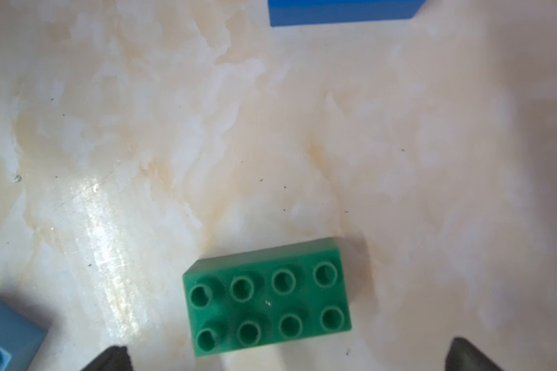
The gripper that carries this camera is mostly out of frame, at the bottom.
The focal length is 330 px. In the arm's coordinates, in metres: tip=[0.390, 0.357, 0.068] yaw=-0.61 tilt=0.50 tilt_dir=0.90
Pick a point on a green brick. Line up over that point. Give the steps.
Green brick: pixel (266, 296)
Where the gripper would land: (288, 320)
Offset right in the image ≈ -0.008 m
Offset up in the image ≈ 0.008 m
Image right, in the arm's axes = (cos(yaw), sin(yaw)) = (cos(-0.61), sin(-0.61)) = (0.820, -0.573)
Image up, in the arm's axes = (-sin(yaw), cos(yaw)) = (0.573, 0.820)
Move = offset right · image right + offset up · image up = -0.008 · (0.820, -0.573) + 0.008 · (0.573, 0.820) = (-0.002, 0.011) m
Goal = tip + move = (0.390, 0.357) + (-0.002, 0.011) = (0.388, 0.368) m
Length of the move = √((-0.002)² + 0.011²) = 0.011 m
Lined up to begin with (within 0.02 m)? 0.011 < 0.02, so yes
